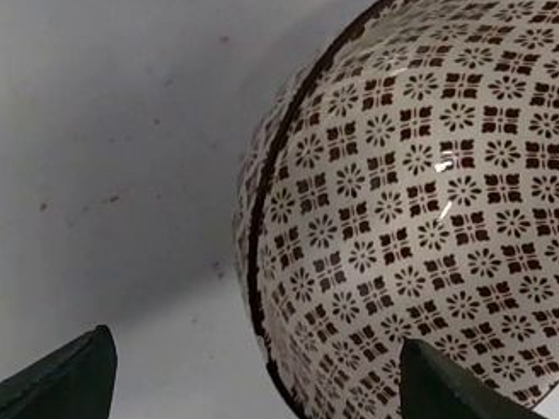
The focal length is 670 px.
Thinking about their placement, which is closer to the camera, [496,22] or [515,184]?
[496,22]

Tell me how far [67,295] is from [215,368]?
0.05m

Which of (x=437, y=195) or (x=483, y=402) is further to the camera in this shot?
(x=437, y=195)

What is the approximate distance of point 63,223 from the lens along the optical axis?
17.2 cm

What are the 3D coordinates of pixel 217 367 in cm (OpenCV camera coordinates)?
(-1.9, 4.8, 20.2)

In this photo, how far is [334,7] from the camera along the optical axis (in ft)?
0.64

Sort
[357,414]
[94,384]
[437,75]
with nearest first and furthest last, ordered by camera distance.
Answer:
[94,384], [357,414], [437,75]

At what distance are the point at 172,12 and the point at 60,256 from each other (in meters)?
0.07

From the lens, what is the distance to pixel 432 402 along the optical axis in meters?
0.12

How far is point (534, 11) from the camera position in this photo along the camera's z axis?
0.511 ft

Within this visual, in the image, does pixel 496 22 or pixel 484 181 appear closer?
pixel 496 22

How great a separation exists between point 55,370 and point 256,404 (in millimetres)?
107

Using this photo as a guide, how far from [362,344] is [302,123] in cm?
6.5

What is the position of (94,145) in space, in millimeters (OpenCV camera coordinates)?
(-47, -16, 172)

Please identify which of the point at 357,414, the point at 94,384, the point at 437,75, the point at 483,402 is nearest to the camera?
the point at 483,402

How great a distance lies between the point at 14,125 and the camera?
0.531 feet

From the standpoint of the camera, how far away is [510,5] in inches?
6.07

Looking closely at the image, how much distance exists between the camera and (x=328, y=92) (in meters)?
0.18

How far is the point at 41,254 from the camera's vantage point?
171 mm

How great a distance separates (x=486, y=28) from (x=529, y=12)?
0.01m

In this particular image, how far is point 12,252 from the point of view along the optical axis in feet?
0.55

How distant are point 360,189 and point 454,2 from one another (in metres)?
0.06

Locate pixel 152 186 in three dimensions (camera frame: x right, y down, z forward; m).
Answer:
(-0.034, -0.006, 0.181)
